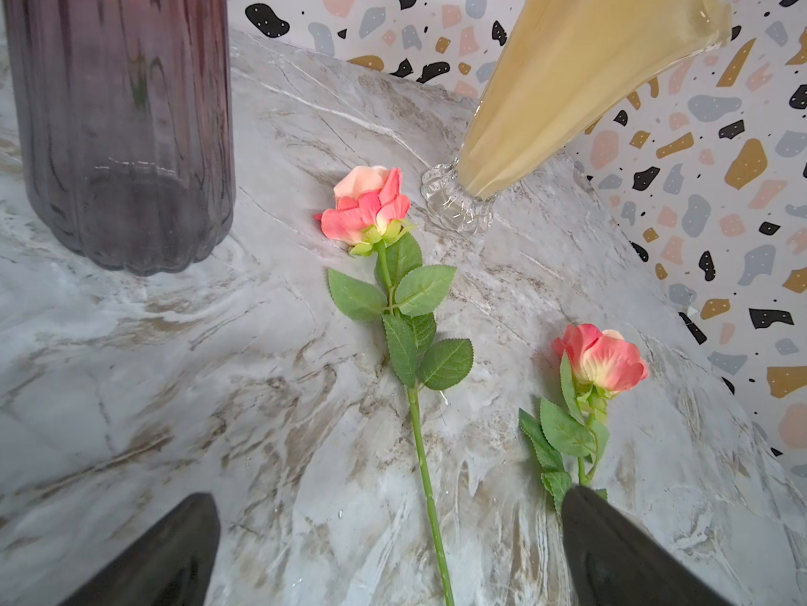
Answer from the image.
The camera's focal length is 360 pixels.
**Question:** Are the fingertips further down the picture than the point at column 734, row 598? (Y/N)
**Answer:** N

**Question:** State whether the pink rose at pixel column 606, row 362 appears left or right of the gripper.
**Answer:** right

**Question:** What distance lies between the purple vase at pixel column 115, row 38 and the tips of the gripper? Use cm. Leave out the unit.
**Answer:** 17.6

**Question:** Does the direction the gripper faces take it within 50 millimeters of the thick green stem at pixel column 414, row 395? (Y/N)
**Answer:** N

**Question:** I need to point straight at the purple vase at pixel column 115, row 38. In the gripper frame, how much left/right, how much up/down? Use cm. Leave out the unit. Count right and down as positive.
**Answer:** [-9.9, -11.0]

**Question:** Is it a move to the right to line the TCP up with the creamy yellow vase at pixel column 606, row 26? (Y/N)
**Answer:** Y

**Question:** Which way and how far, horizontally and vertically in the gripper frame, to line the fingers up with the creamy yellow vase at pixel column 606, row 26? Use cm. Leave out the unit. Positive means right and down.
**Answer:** [14.0, -13.2]

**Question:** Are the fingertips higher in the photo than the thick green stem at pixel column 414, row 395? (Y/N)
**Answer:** N

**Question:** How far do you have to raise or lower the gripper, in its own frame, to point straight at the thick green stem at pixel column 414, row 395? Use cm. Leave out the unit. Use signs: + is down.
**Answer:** 8.1

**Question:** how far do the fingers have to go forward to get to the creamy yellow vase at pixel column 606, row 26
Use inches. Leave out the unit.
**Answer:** 8.6

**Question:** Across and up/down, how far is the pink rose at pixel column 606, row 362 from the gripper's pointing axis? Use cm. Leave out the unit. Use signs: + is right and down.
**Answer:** [19.5, 10.2]

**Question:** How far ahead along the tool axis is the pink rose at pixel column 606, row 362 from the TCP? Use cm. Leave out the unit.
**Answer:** 20.3

